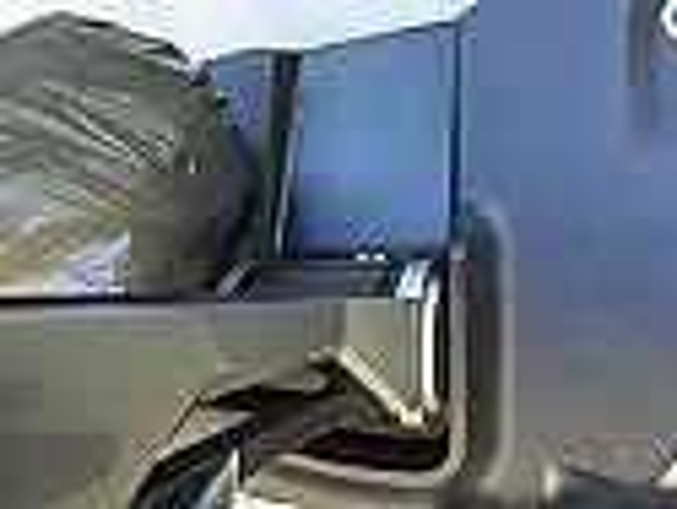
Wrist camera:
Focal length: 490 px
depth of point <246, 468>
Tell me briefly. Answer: Close to 19.8 cm.
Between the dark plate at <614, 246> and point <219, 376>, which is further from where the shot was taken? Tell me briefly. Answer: Probably the dark plate at <614, 246>.
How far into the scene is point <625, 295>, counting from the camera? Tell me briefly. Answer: Looks like 36.0 cm.
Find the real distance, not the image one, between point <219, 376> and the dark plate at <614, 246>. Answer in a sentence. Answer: I get 31.4 cm.
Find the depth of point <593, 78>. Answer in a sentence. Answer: It's about 38.1 cm away.
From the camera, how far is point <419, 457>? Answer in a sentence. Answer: I'd estimate 37.8 cm.
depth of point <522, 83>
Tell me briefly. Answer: 40.2 cm from the camera.
